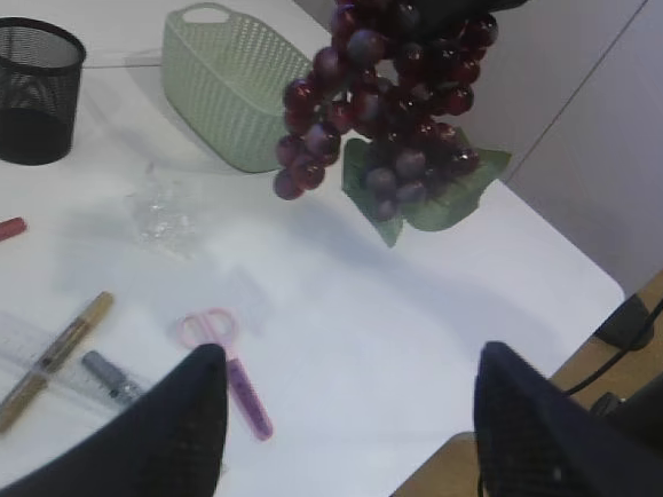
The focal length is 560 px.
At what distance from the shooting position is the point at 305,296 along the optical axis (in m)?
0.55

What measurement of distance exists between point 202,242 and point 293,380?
16.6 cm

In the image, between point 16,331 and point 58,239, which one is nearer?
point 16,331

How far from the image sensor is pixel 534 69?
1167 millimetres

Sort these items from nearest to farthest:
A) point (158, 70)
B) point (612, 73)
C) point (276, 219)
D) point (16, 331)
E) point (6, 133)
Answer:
point (16, 331) → point (6, 133) → point (276, 219) → point (158, 70) → point (612, 73)

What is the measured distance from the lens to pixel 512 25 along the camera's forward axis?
1162 mm

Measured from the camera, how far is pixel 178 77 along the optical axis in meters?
0.65

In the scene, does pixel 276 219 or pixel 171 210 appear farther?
pixel 276 219

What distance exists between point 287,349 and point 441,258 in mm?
266

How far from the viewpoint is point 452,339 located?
594mm

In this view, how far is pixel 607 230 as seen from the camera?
3.944 feet

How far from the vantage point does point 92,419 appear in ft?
1.29

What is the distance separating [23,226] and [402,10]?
0.35m

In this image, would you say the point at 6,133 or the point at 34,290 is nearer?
the point at 34,290

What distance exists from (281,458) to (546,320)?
400mm

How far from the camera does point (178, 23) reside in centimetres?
66.3

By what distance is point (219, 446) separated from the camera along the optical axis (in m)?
0.11

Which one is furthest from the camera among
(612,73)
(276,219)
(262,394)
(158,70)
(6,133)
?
(612,73)

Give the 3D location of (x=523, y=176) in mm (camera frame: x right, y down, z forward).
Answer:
(435, -162, 1267)

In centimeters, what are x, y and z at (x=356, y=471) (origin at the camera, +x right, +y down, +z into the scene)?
(2.0, 17.3, 44.5)

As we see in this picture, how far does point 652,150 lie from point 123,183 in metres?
0.98

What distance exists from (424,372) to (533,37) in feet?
2.88

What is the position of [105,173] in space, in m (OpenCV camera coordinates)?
(-0.223, -0.074, 0.562)
